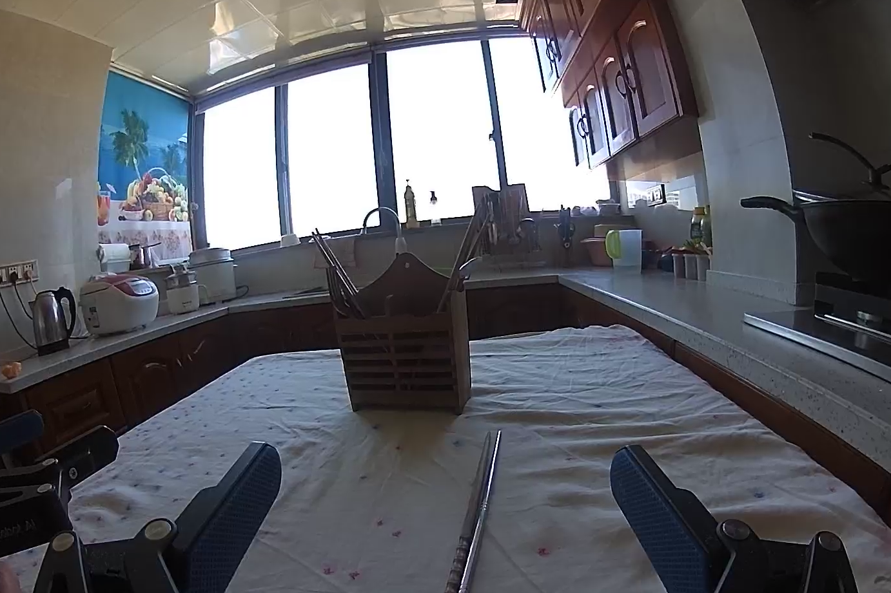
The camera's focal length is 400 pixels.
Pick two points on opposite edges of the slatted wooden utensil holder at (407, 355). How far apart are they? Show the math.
Real size: about 19.1 cm
Opposite edges: (397, 255), (405, 408)
Size in pixels = sqrt((405 - 397)^2 + (408 - 255)^2) = 153 px
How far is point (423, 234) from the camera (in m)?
2.00
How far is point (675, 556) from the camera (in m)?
0.07
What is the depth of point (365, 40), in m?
1.93
